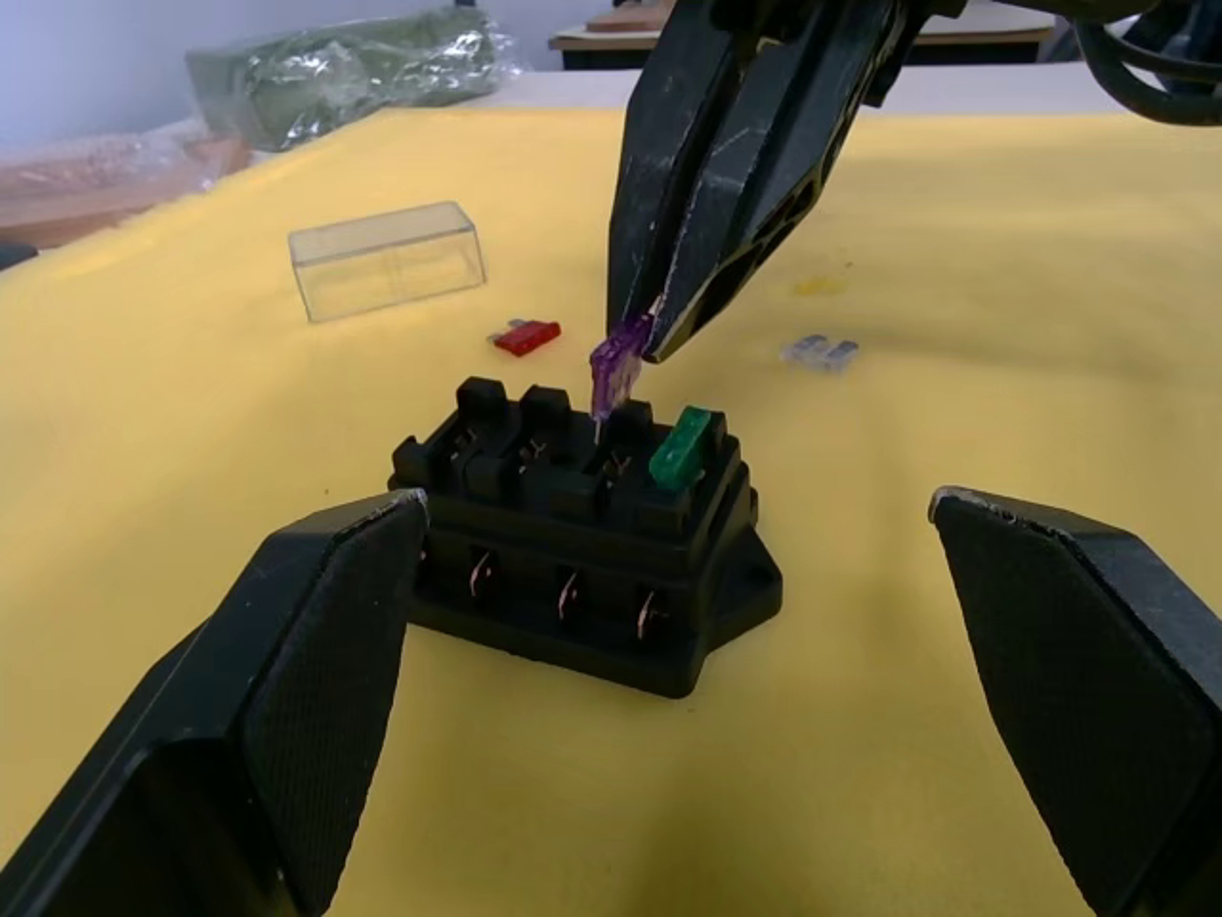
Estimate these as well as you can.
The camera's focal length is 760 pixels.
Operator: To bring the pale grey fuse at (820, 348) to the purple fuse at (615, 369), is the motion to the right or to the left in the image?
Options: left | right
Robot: left
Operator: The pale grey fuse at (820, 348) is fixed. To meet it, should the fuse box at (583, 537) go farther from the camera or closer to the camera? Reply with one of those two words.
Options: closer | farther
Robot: farther
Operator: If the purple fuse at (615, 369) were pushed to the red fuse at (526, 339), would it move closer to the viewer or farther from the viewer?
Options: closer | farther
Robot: farther
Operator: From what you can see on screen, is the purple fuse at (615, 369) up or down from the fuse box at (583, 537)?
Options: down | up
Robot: up
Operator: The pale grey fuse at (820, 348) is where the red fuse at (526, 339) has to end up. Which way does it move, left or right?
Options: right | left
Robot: right
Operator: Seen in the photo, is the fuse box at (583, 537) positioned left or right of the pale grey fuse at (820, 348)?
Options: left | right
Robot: left
